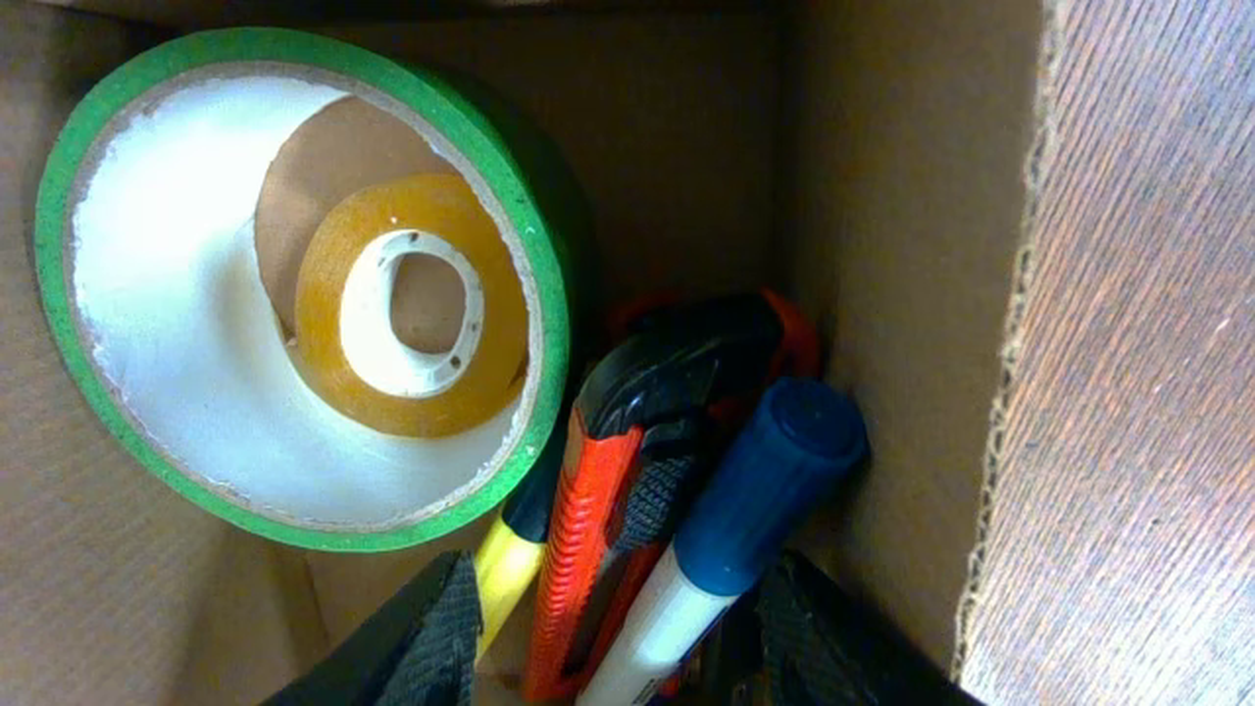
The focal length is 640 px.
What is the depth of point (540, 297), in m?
0.109
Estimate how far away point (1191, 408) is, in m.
0.152
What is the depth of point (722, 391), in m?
0.099
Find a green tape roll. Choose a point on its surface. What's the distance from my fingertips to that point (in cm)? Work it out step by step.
Where the fingertips would meet: pixel (622, 580), depth ≈ 9.5 cm
Green tape roll: pixel (171, 136), depth ≈ 11.3 cm
Forward = object depth − fingertip depth = 11.3 − 9.5 = 1.8 cm
Right of the fingertips ≈ -8.1 cm
Down from the fingertips ≈ -7.3 cm
Total distance = √(forward² + right² + down²) = √(1.8² + (-8.1)² + (-7.3)²) = 11.1 cm
